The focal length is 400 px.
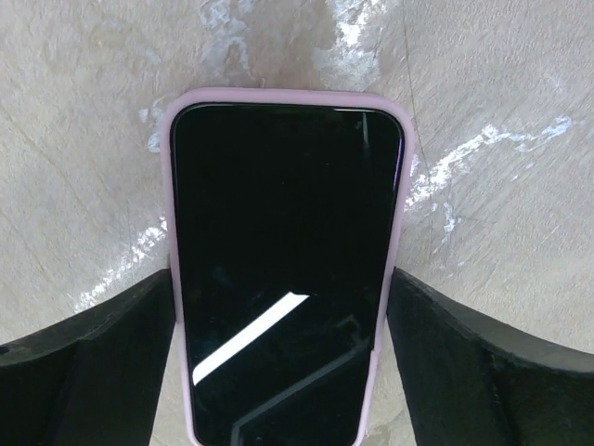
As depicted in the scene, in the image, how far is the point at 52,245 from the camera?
0.468 feet

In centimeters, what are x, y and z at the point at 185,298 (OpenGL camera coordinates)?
(-3.8, -2.6, -13.5)

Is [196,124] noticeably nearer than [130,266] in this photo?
Yes

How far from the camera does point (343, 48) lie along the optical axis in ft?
0.397

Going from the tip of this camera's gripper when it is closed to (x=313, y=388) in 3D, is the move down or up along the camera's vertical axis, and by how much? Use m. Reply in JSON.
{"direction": "down", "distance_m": 0.034}

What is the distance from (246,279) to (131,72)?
0.241 feet

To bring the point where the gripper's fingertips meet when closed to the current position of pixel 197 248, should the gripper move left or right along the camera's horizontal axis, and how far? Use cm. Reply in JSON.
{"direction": "left", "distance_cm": 2.5}

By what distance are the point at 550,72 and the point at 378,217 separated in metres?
0.069

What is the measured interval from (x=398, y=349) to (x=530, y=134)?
8.2 centimetres

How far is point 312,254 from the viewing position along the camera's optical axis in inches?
5.15

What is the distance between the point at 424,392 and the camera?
103 millimetres

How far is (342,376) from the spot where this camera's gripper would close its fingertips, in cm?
3.8

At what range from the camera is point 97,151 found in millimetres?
130

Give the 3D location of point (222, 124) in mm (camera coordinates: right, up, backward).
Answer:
(-21, 28, -115)

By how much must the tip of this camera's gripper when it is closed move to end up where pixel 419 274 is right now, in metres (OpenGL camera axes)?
(0.053, 0.009, -0.005)

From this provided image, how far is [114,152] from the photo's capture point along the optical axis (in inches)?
5.14

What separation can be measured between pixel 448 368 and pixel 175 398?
0.426 feet

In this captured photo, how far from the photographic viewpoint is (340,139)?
0.119 m

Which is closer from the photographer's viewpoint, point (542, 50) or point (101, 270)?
point (542, 50)

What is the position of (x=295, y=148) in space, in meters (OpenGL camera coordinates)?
(-0.001, 0.022, -0.118)

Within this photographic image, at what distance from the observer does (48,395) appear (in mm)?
63

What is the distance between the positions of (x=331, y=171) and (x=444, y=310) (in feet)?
0.164

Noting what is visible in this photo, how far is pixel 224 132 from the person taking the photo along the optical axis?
0.380ft

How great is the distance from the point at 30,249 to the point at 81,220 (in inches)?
0.95

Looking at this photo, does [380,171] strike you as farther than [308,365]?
No
